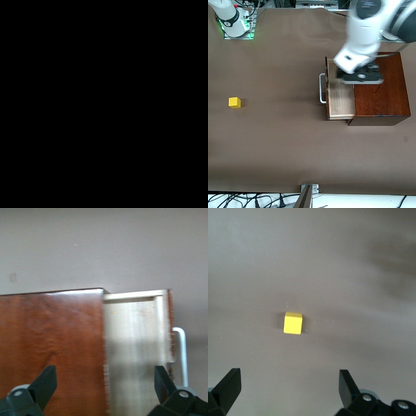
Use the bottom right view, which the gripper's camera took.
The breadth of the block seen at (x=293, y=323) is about 5 cm.
